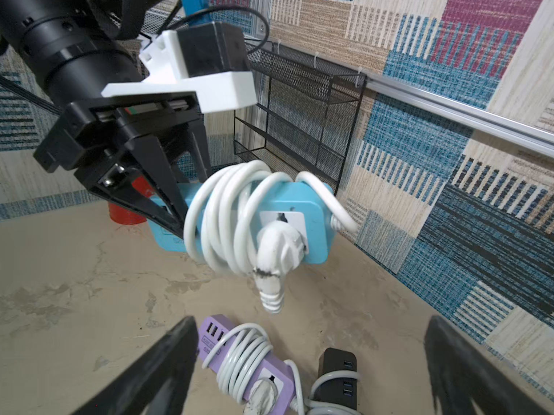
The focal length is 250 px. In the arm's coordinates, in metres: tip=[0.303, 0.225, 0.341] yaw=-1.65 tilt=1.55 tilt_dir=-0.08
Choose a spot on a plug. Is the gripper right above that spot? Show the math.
Plug: at (277, 250)
Spot straight below the gripper: below the image
Error right in the image ≈ -0.020 m
Error up in the image ≈ 0.065 m
Image right, in the arm's axes = (cos(yaw), sin(yaw)) = (cos(-1.65), sin(-1.65)) = (-0.079, -0.997)
Image up, in the arm's axes = (-sin(yaw), cos(yaw)) = (0.997, -0.079)
Move = error right * image right + error up * image up = -0.020 * (-0.079, -0.997) + 0.065 * (0.997, -0.079) = (0.066, 0.015) m
Goal = tip + move = (0.303, 0.225) + (0.066, 0.015) = (0.369, 0.240) m
Distance to move = sqrt(0.066^2 + 0.015^2) = 0.068 m
Lined up (within 0.02 m)? 0.068 >= 0.02, so no
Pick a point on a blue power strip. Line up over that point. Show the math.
Blue power strip: at (309, 209)
Spot straight below the gripper: below the image
Error right in the image ≈ -0.004 m
Error up in the image ≈ 0.081 m
Image right, in the arm's axes = (cos(yaw), sin(yaw)) = (cos(-1.65), sin(-1.65)) = (-0.079, -0.997)
Image up, in the arm's axes = (-sin(yaw), cos(yaw)) = (0.997, -0.079)
Move = error right * image right + error up * image up = -0.004 * (-0.079, -0.997) + 0.081 * (0.997, -0.079) = (0.081, -0.002) m
Goal = tip + move = (0.303, 0.225) + (0.081, -0.002) = (0.384, 0.223) m
Distance to move = sqrt(0.081^2 + (-0.002)^2) = 0.081 m
Lined up to begin with (within 0.02 m)? 0.081 >= 0.02, so no
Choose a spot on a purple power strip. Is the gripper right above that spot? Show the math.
Purple power strip: at (211, 335)
Spot straight below the gripper: below the image
Error right in the image ≈ -0.085 m
Error up in the image ≈ 0.162 m
Image right, in the arm's axes = (cos(yaw), sin(yaw)) = (cos(-1.65), sin(-1.65)) = (-0.079, -0.997)
Image up, in the arm's axes = (-sin(yaw), cos(yaw)) = (0.997, -0.079)
Move = error right * image right + error up * image up = -0.085 * (-0.079, -0.997) + 0.162 * (0.997, -0.079) = (0.168, 0.072) m
Goal = tip + move = (0.303, 0.225) + (0.168, 0.072) = (0.471, 0.297) m
Distance to move = sqrt(0.168^2 + 0.072^2) = 0.183 m
Lined up (within 0.02 m)? 0.183 >= 0.02, so no
